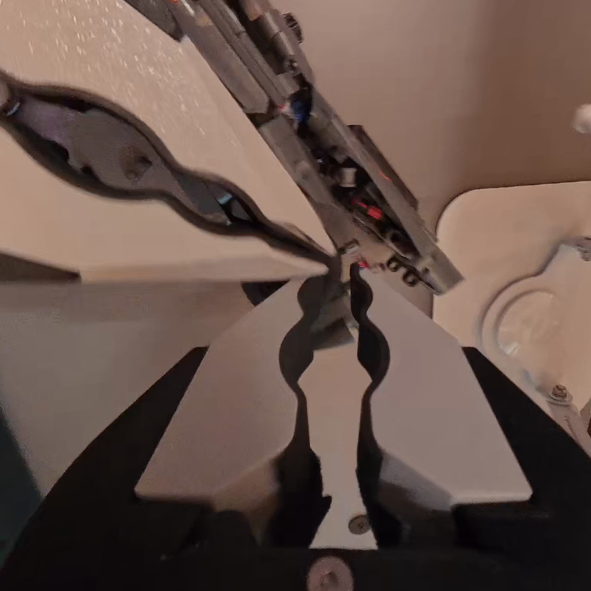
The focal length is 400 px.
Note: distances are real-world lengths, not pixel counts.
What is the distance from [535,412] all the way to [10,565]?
0.089m

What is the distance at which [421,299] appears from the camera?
308 mm

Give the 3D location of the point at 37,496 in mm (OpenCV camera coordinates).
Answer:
(-200, 160, 331)

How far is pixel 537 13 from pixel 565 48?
0.031 metres

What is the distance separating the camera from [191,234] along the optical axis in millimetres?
101

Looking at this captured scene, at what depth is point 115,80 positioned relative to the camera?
0.291 feet

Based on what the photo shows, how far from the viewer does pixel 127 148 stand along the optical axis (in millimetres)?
256

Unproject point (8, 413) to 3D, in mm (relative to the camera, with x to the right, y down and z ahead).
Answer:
(-206, 88, 310)

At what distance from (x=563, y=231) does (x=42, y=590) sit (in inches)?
13.91

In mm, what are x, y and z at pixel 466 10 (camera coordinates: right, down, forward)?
(108, -176, 241)

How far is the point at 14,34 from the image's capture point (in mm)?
82

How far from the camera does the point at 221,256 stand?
104 millimetres

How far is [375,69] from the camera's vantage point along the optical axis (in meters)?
0.250

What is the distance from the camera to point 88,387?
30.8 centimetres

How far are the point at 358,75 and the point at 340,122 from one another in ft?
0.333

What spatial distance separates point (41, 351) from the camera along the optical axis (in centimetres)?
29.6
